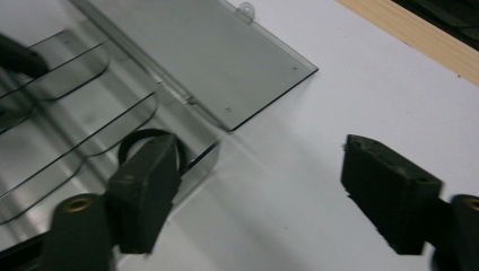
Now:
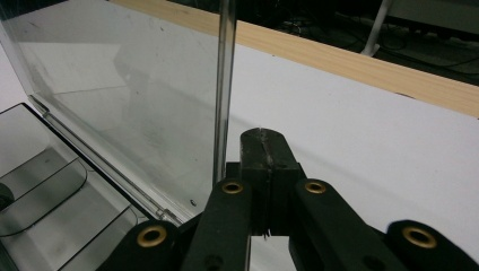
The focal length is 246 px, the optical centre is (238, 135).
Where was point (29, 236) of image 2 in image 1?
[63, 104]
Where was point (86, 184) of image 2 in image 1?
[107, 71]
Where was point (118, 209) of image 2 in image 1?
[138, 97]
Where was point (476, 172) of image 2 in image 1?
[437, 117]
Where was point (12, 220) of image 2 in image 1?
[45, 89]
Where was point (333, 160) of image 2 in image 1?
[328, 88]
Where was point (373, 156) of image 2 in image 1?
[362, 90]
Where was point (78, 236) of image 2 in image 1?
[105, 112]
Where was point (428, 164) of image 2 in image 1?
[404, 105]
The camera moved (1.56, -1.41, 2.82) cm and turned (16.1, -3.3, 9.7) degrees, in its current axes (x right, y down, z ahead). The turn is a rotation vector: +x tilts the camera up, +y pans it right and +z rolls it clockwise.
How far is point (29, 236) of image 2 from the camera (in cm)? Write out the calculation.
In image 1: (63, 104)
Lens distortion: small
With the camera's turn undone = (63, 104) rotated by (-16.1, 3.3, -9.7) degrees = (83, 202)
Shift in x = 83 - 29 = 54 px
Pixels from centre = 83 - 238 = -155 px
Depth = (focal length * move right - pixels from centre * move ahead) / shift = (246 * 1.56 - (-155) * 2.82) / 54 = (383.76 - (-437.1)) / 54 = 820.86 / 54 = 15.2 cm
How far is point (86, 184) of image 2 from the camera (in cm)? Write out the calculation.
In image 1: (107, 71)
Lens distortion: small
With the camera's turn undone = (107, 71) rotated by (-16.1, 3.3, -9.7) degrees = (124, 163)
Shift in x = 124 - 86 = 38 px
Pixels from centre = 124 - 238 = -114 px
Depth = (focal length * move right - pixels from centre * move ahead) / shift = (246 * 1.56 - (-114) * 2.82) / 38 = (383.76 - (-321.48)) / 38 = 705.24 / 38 = 18.6 cm
